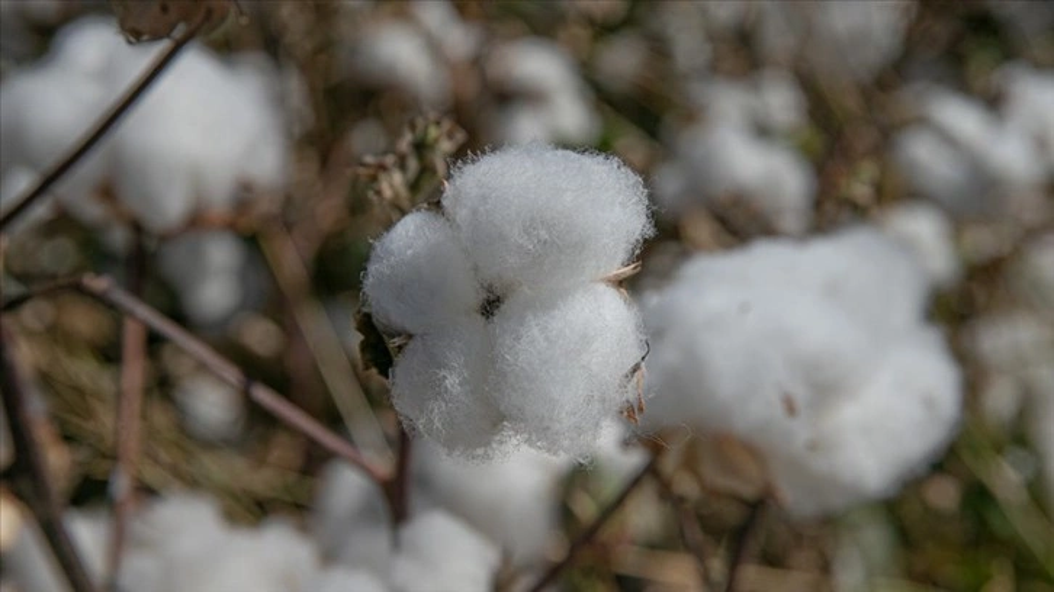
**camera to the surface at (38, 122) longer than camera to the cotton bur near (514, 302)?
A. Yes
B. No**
A

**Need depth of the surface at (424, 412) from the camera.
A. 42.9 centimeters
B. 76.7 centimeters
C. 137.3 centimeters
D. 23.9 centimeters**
A

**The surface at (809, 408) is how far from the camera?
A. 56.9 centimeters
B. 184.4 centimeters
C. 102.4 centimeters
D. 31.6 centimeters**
A

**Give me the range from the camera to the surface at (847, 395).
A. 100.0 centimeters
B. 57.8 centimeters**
B

